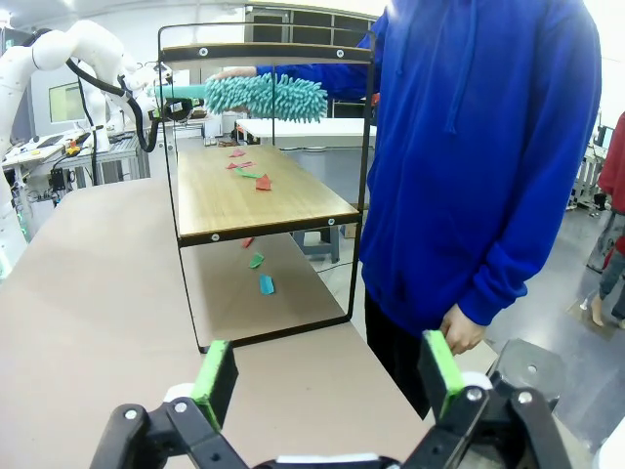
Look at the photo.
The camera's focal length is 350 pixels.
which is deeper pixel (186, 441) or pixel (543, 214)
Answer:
Pixel (543, 214) is further.
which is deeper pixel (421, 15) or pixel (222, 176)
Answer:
Pixel (222, 176) is further.
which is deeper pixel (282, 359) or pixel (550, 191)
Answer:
Pixel (282, 359) is further.
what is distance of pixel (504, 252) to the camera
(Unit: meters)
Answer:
I'd estimate 0.389 m.
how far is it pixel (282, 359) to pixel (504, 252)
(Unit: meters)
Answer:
The distance is about 0.302 m.
